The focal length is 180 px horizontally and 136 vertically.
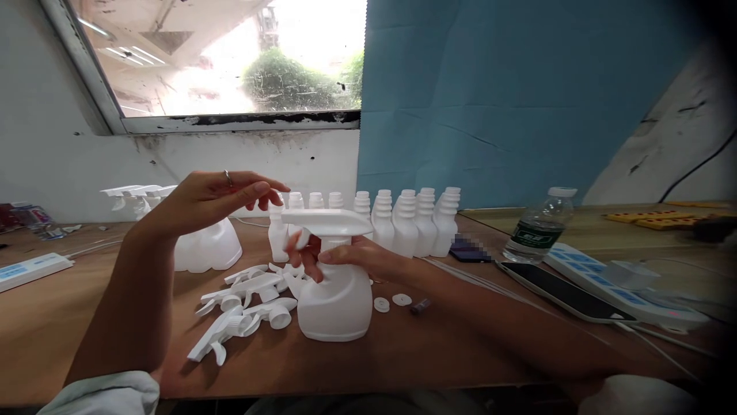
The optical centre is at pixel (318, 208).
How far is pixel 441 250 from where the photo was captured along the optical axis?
17.16 inches

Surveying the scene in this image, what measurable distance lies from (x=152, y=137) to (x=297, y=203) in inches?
25.29

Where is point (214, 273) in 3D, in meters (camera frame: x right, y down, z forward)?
(-0.247, 0.206, 0.435)

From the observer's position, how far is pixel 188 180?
171 mm

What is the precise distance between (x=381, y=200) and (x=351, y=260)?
10.83 inches

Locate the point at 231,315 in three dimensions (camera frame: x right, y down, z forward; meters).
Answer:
(-0.137, 0.226, 0.290)

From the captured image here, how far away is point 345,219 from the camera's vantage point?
0.563ft

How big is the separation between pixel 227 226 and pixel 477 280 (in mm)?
561

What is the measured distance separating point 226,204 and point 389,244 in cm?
36.0

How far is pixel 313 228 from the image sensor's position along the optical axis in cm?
17.6

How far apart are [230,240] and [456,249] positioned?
584 millimetres

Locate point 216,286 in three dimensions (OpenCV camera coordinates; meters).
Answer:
(-0.219, 0.222, 0.393)

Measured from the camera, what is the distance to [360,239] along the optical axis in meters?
0.197

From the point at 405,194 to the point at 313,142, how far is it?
0.405 m

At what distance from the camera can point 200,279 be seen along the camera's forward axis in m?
0.417

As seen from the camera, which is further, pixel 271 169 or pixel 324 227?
pixel 271 169

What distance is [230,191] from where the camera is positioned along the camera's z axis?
17.6 centimetres

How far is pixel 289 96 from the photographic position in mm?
602

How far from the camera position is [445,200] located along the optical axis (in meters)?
0.411
